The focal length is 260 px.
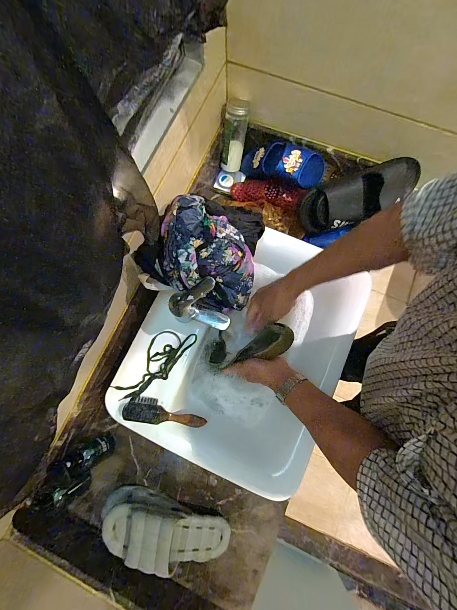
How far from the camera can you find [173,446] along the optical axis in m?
0.532

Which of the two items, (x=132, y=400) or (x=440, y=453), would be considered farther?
(x=132, y=400)

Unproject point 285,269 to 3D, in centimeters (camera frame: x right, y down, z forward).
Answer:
(14.5, -8.6, 67.0)

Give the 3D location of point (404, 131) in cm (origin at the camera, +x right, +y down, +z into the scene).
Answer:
(39.4, -38.3, 61.8)

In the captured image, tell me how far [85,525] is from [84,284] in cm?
63.1

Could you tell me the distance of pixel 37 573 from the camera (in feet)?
1.555

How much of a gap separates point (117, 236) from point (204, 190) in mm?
467

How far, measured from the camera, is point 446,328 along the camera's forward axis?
0.277 metres

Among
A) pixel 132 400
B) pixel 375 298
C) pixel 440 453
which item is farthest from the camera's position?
pixel 375 298

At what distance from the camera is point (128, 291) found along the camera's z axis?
1.966ft

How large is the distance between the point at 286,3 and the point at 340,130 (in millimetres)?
258

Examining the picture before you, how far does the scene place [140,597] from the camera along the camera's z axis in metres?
0.509

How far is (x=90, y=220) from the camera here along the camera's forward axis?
0.368 meters

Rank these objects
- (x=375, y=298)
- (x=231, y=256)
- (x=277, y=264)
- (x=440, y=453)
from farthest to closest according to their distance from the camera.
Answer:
(x=375, y=298) → (x=277, y=264) → (x=231, y=256) → (x=440, y=453)

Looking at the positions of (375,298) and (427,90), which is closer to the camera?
(427,90)

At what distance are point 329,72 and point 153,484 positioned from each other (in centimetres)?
101.0

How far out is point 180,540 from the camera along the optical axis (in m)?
0.527

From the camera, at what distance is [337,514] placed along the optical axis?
4.124 ft

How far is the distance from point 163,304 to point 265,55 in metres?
0.578

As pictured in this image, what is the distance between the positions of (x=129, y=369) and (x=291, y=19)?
77.0cm

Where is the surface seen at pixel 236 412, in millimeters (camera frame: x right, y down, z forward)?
(18, 261, 599)

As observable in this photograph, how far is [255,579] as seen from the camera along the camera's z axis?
552mm

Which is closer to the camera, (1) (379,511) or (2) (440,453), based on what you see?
(2) (440,453)
